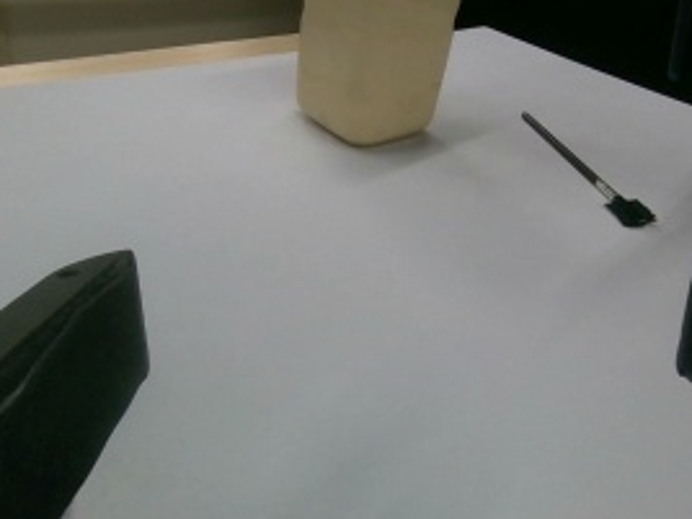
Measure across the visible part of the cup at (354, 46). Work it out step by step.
Actual span ~ 9.8 cm
Endpoints: (301, 42), (448, 55)
Span in the image = sqrt((448 - 301)**2 + (55 - 42)**2) = 148 px
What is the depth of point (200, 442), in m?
0.188
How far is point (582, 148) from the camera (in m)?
0.438
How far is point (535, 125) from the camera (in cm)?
45.5
